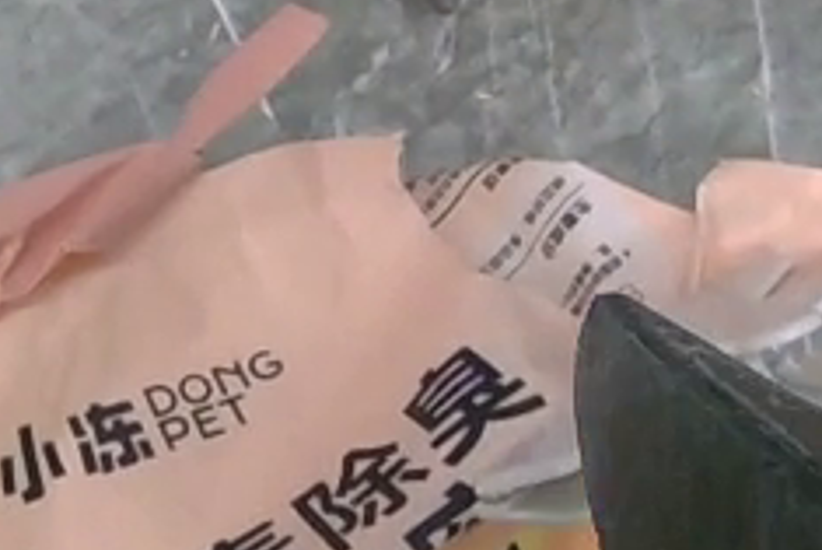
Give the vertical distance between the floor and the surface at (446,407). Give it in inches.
6.1

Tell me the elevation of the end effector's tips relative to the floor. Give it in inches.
10.2

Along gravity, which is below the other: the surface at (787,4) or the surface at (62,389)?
surface at (787,4)

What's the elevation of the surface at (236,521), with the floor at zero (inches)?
5.9

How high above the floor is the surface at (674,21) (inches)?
0.0

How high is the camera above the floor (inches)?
16.0

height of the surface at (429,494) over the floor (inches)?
6.3

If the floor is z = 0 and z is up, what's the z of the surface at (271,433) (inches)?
5.8

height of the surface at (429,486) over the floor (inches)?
6.3

